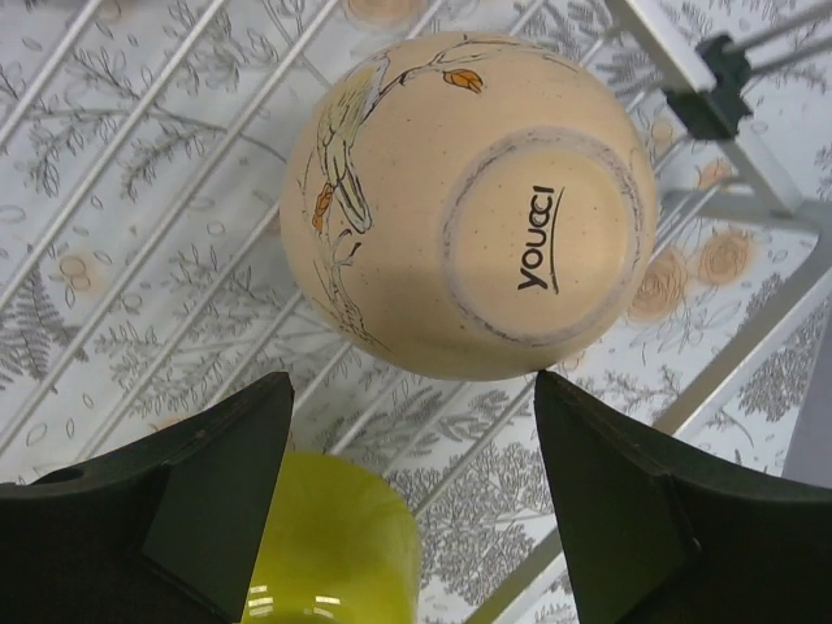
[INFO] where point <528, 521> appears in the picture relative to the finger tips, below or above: below
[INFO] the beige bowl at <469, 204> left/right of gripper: right
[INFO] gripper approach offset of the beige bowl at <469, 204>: 0.5 in
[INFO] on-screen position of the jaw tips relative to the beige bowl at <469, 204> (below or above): below
